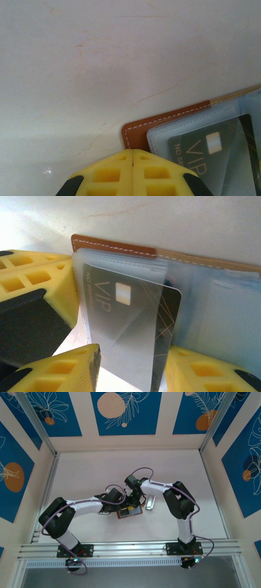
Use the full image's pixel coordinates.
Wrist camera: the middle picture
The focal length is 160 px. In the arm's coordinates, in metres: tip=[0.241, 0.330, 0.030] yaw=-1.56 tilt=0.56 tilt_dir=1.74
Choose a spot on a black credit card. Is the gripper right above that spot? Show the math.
Black credit card: at (126, 318)
Where the gripper would land: (134, 348)
Offset right in the image ≈ -0.006 m
Offset up in the image ≈ 0.021 m
Image right, in the arm's axes = (cos(yaw), sin(yaw)) = (cos(-1.56), sin(-1.56)) = (0.011, -1.000)
Image up, in the arm's axes = (-sin(yaw), cos(yaw)) = (1.000, 0.011)
Move = offset right × image right + offset up × image up = -0.006 × (0.011, -1.000) + 0.021 × (1.000, 0.011) = (0.021, 0.006) m
New position = tip + move = (0.241, 0.330) + (0.021, 0.006) = (0.262, 0.336) m
Length of the move = √(0.021² + 0.006²) = 0.022 m
Lined up (within 0.02 m)? 0.022 ≥ 0.02, so no
